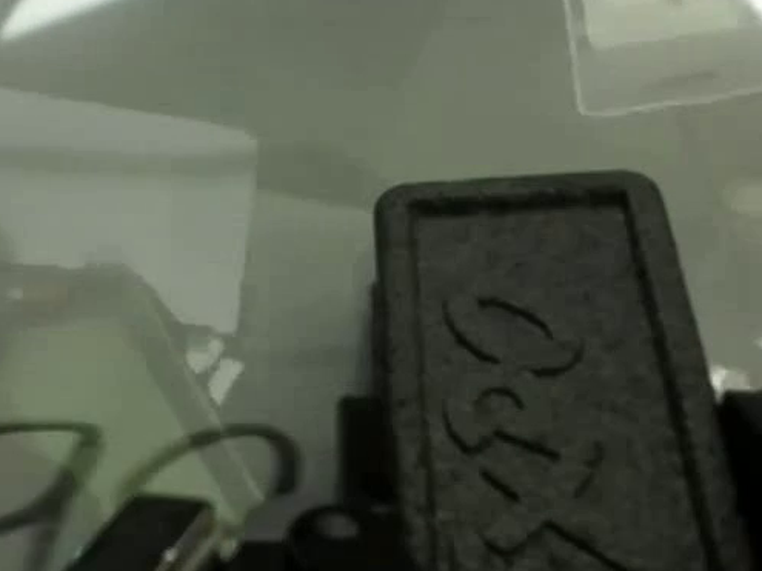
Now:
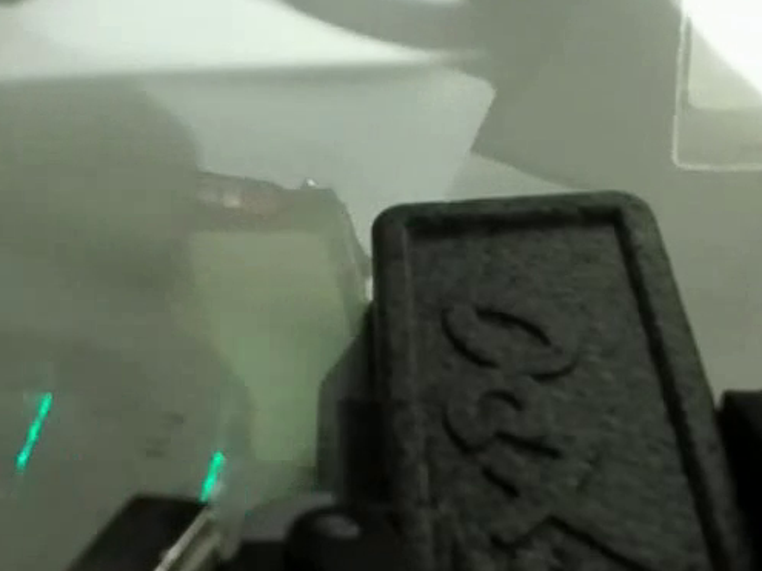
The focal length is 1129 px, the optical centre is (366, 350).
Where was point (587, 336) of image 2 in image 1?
moved
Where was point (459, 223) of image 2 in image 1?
moved
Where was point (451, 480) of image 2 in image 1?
moved
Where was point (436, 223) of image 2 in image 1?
moved
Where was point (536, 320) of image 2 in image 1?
moved
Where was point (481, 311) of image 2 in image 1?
moved
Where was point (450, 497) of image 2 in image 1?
moved
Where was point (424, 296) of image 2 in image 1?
moved
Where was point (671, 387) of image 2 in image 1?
on the gripper
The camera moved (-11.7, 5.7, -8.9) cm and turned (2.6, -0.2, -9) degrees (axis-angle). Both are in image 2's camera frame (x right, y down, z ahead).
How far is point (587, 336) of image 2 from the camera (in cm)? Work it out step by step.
Same point in image 1: it moved, so can't triangulate
Depth by eye ≈ 16.9 cm
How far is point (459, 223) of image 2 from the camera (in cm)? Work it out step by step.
Same point in image 1: it moved, so can't triangulate
Depth by eye ≈ 18.3 cm
